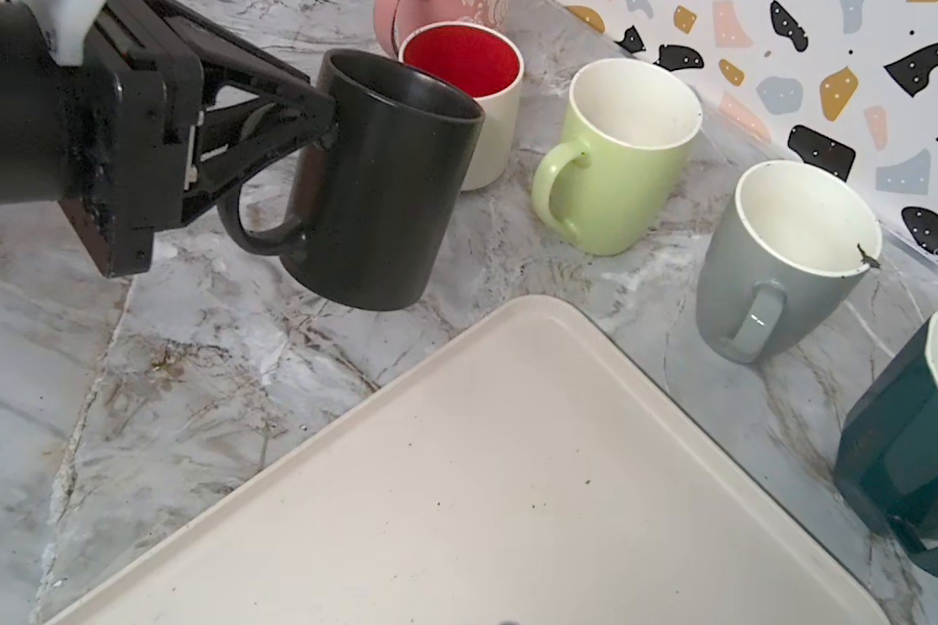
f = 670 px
[request] With x increasing rightward, is the step dx from the grey mug at [833, 245] to the image centre positive?
A) no B) yes
[reply] A)
[request] Spin the picture half a turn in its own plane. Which side of the black mug at [379, 182] is the grey mug at [833, 245] on then, left or right?
A) left B) right
[reply] A)
